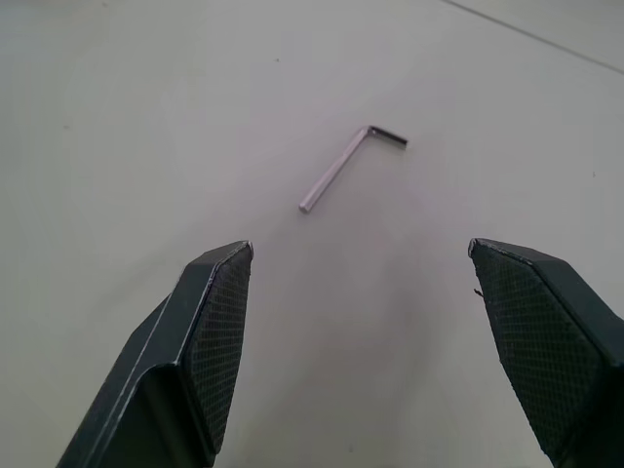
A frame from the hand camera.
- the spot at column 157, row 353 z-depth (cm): 5.9
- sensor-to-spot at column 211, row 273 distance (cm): 7.3
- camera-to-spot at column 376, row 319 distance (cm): 13.1
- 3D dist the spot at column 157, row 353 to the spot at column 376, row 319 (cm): 8.6
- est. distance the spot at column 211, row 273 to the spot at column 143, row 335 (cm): 1.7
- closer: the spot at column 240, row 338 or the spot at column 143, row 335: spot at column 143, row 335
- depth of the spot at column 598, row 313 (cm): 6.2
